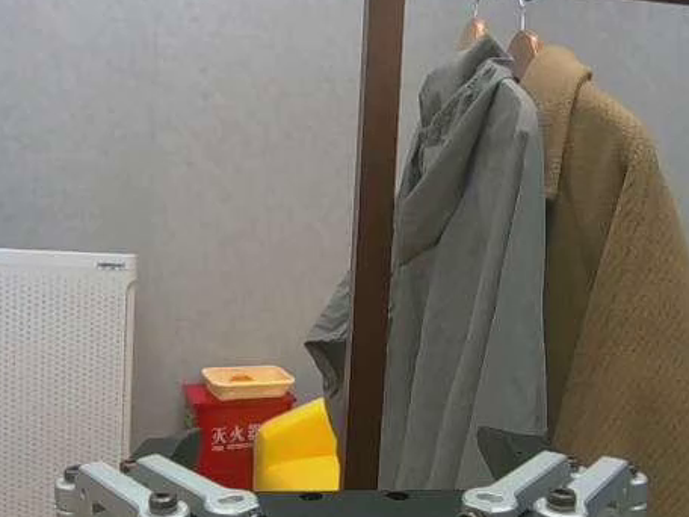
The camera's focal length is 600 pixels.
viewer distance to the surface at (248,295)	7 ft
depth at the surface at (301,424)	6 ft
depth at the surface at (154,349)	6 ft
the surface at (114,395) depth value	5 ft
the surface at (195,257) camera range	7 ft
